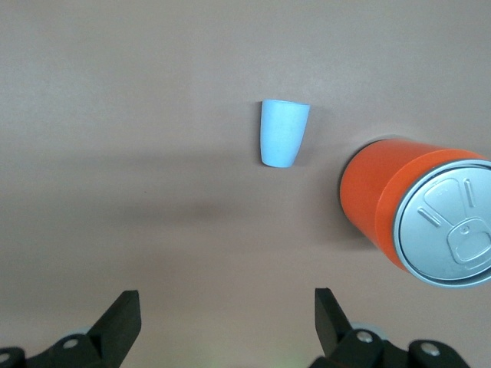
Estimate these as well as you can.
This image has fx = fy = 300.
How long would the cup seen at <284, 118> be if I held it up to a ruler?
It's 0.109 m long.
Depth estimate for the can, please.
Depth: 0.348 m.
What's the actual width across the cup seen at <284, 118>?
Somewhere near 0.070 m.
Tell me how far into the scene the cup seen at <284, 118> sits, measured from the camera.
I'd estimate 0.456 m.
